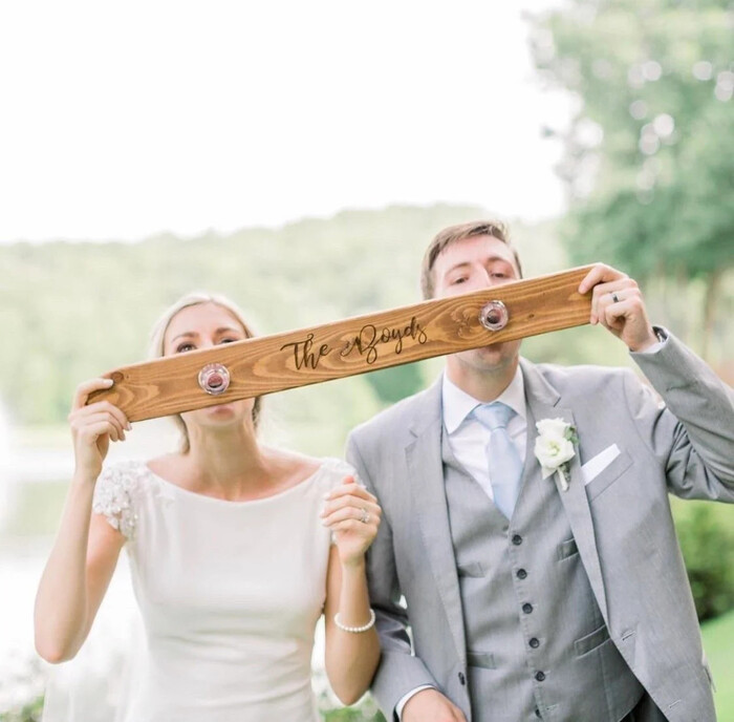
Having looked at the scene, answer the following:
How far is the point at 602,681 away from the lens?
2.21 m

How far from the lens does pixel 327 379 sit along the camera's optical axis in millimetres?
2100

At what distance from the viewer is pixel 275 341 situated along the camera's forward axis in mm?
2107

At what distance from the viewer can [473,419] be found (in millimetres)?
2422

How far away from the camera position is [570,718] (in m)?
2.19

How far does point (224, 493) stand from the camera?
2.56 meters

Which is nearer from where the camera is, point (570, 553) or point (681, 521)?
point (570, 553)

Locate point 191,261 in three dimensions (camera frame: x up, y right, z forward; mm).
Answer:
(1033, -1831, 9633)

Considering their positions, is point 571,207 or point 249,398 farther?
point 571,207

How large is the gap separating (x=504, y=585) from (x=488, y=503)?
0.20 meters

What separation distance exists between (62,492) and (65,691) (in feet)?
22.3

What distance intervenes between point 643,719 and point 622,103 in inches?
296

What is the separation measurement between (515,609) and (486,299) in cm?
75

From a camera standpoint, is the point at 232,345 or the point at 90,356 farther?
the point at 90,356

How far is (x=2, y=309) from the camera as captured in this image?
9398 millimetres

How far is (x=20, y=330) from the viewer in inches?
378

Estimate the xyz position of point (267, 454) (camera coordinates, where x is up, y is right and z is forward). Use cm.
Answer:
(-27, -28, 264)

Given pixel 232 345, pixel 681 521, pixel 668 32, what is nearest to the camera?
pixel 232 345

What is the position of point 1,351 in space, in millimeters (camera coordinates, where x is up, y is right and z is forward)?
(101, -3723, 9414)

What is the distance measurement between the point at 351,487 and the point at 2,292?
27.0ft

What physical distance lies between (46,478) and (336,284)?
3449 millimetres

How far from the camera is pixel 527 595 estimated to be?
2.21m

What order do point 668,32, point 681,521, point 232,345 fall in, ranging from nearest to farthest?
point 232,345, point 681,521, point 668,32
